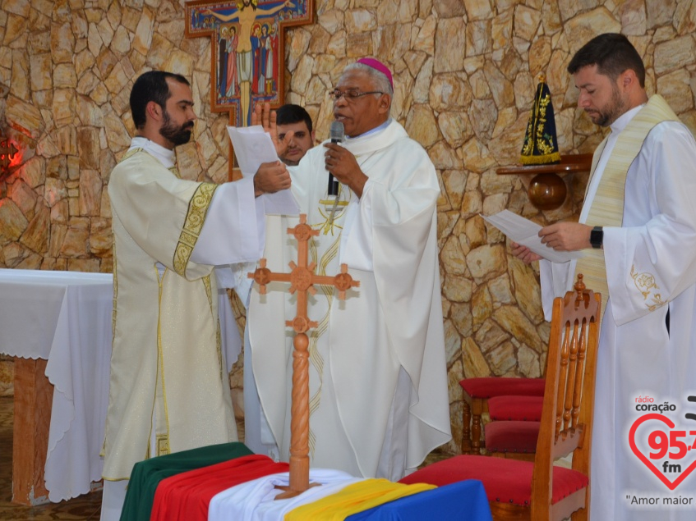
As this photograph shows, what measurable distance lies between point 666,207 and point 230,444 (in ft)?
5.86

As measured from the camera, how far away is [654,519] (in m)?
3.04

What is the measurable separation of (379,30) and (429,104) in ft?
2.23

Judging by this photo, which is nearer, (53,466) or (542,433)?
(542,433)

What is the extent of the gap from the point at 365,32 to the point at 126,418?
3483 mm

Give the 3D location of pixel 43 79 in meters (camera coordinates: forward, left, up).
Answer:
(7.19, 2.69, 1.61)

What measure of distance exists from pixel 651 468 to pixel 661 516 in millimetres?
178

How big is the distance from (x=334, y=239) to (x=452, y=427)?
235cm

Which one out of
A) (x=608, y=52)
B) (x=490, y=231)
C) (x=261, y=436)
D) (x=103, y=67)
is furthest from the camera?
(x=103, y=67)

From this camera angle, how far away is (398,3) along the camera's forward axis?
222 inches

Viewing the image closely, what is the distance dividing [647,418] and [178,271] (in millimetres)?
1889

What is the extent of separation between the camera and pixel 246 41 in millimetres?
6230

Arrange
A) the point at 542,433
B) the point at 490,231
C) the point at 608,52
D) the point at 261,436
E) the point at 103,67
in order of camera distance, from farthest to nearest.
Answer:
the point at 103,67
the point at 490,231
the point at 261,436
the point at 608,52
the point at 542,433

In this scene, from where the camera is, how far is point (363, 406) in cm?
345

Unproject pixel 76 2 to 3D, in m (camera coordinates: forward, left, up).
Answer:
(7.05, 2.35, 2.25)

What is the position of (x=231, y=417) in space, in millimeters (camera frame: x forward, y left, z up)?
(3516, 505, -680)

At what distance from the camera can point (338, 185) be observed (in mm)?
3534

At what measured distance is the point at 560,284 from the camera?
3.54 metres

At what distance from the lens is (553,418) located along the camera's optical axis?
2541mm

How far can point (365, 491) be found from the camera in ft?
6.68

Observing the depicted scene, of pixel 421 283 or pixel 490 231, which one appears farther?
pixel 490 231

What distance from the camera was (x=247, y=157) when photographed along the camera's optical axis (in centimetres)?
298

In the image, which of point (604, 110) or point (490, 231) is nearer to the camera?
point (604, 110)
